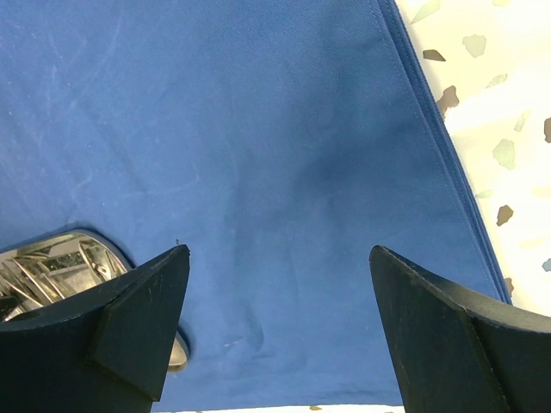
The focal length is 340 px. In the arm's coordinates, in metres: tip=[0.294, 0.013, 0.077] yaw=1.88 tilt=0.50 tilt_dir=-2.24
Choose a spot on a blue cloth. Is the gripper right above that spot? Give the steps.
Blue cloth: pixel (267, 133)
Going straight down, the gripper lands at: (310, 196)
Gap right in the picture ≈ -0.026 m
Gap up in the picture ≈ 0.037 m
Picture right, in the arm's axes = (cos(yaw), sin(yaw)) = (cos(1.88), sin(1.88)) = (-0.304, 0.953)
Picture up, in the arm's axes = (-sin(yaw), cos(yaw)) = (-0.953, -0.304)
Move = gap right · picture right + gap up · picture up = -0.026 · (-0.304, 0.953) + 0.037 · (-0.953, -0.304) = (-0.027, -0.036) m
Goal = tip + move = (0.294, 0.013) + (-0.027, -0.036) = (0.267, -0.023) m
Length of the move = √((-0.027)² + (-0.036)²) = 0.045 m
Lined up (within 0.02 m)? 0.045 ≥ 0.02, so no
